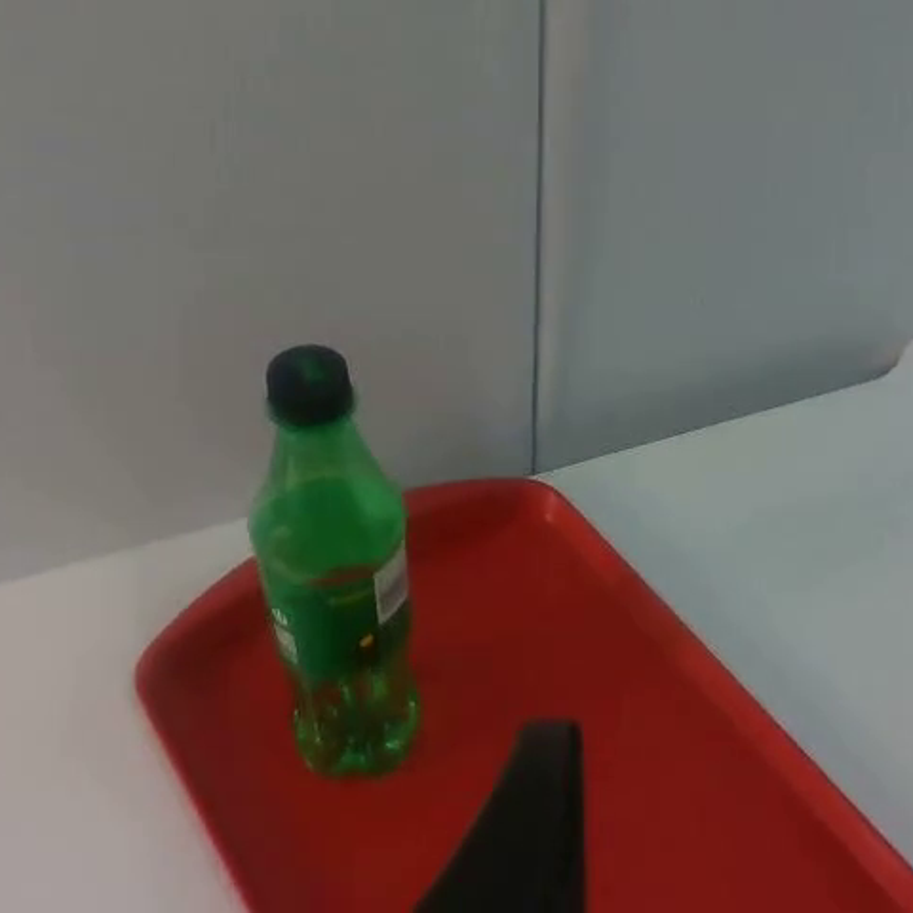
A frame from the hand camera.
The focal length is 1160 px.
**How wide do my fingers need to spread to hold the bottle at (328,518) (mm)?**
57 mm

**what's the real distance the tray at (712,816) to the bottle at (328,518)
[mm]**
250 mm

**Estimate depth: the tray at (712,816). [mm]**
565 mm

